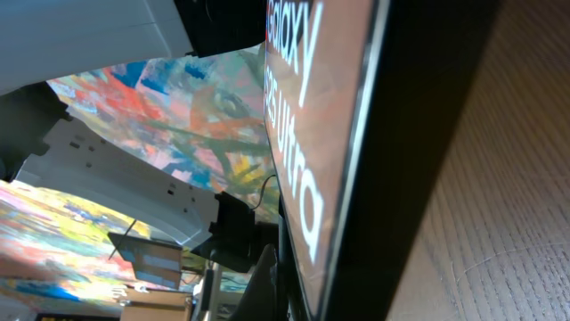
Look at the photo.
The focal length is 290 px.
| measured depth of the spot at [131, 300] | 3580 mm. |
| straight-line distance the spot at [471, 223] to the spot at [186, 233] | 278 mm. |
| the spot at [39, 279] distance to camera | 3052 mm. |
